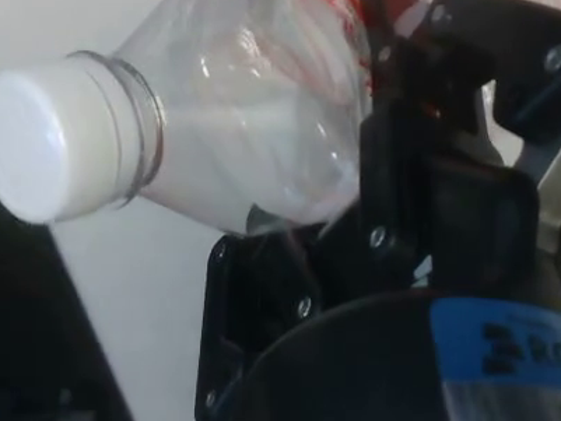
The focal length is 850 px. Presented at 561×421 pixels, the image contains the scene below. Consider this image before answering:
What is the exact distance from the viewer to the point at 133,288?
66.8cm

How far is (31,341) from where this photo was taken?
4.232 ft

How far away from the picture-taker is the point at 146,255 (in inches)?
25.64

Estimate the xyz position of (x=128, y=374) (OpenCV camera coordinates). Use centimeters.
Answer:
(-12.6, 13.5, 70.4)

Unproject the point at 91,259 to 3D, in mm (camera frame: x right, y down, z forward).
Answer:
(-148, 38, 666)

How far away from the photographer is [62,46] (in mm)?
598

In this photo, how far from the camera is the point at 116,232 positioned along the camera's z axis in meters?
0.65

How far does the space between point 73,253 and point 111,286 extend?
39 mm

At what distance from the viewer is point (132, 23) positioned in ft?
1.89

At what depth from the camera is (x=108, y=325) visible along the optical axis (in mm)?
689

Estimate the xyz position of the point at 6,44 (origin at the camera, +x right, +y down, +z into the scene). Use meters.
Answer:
(-0.198, -0.120, 0.608)

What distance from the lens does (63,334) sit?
131.0cm

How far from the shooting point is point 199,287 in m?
0.65
